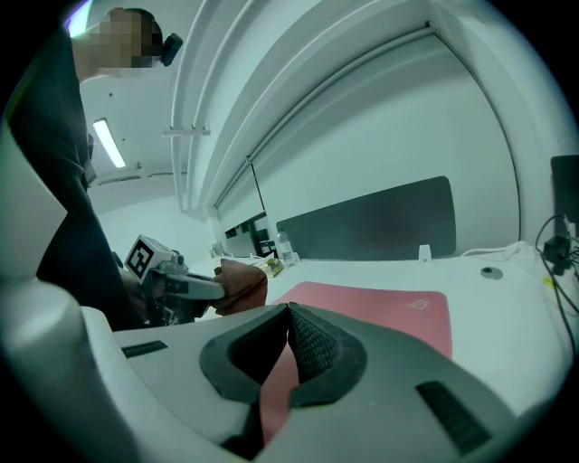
What is the distance between the camera and the surface at (x=289, y=270)?
Options: 26.6 inches | 72.5 inches | 43.9 inches | 16.1 inches
Answer: 26.6 inches
Could you estimate how much farther the surface at (x=265, y=242) is from the camera than the surface at (x=267, y=114)?
Options: 49.7 inches | 22.9 inches
Answer: 49.7 inches
is the surface at (x=233, y=175) more distant from the lens than the surface at (x=374, y=212)
Options: No | Yes
Answer: Yes
